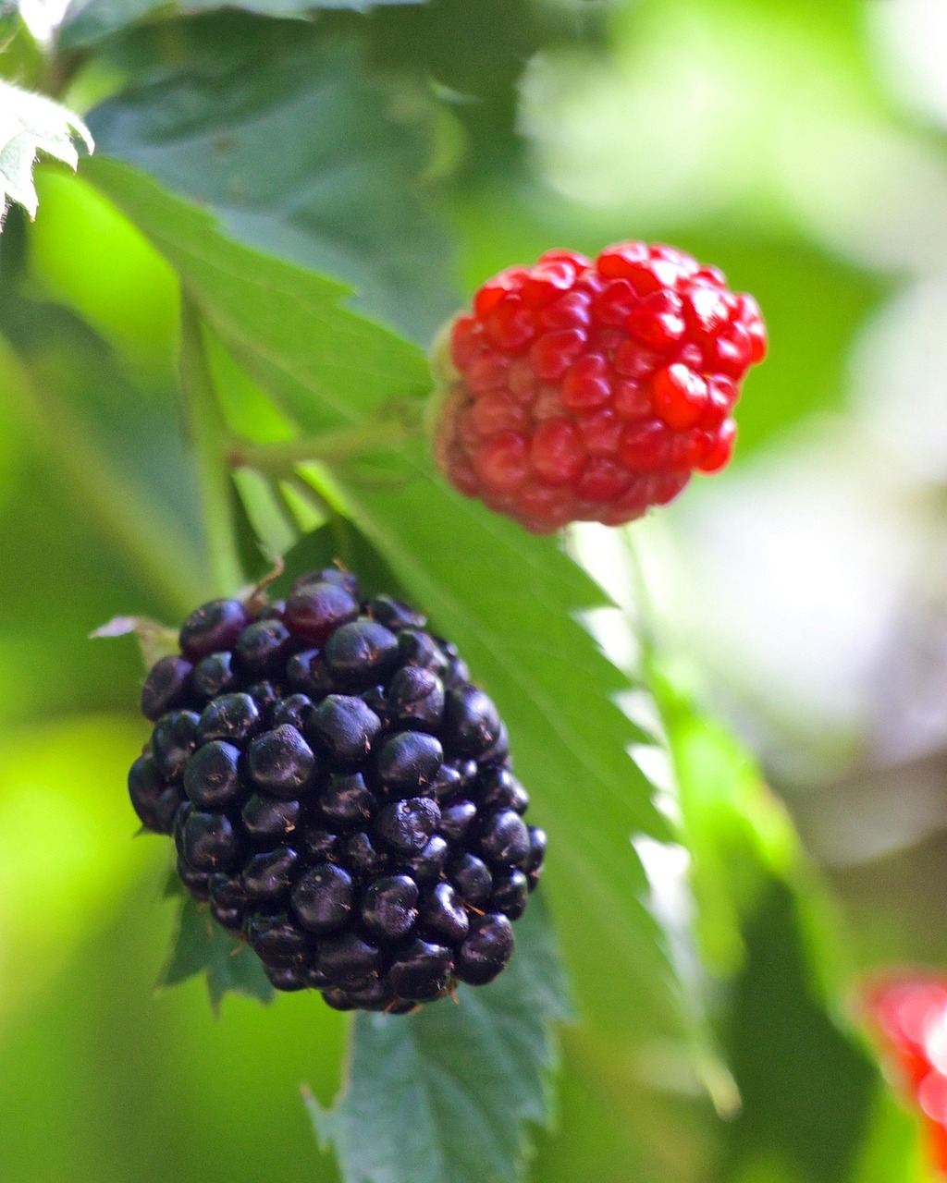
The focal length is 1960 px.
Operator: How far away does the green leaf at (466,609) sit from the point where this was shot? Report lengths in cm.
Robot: 10.7 centimetres.
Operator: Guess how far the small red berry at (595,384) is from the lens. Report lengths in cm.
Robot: 9.7 centimetres.
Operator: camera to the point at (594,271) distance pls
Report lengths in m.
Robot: 0.100 metres.
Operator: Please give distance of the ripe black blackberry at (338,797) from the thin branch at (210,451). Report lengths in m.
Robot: 0.025 metres.
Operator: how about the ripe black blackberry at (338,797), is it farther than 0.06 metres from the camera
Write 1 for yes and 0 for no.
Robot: 1
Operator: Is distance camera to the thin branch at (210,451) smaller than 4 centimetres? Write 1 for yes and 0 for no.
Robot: 0
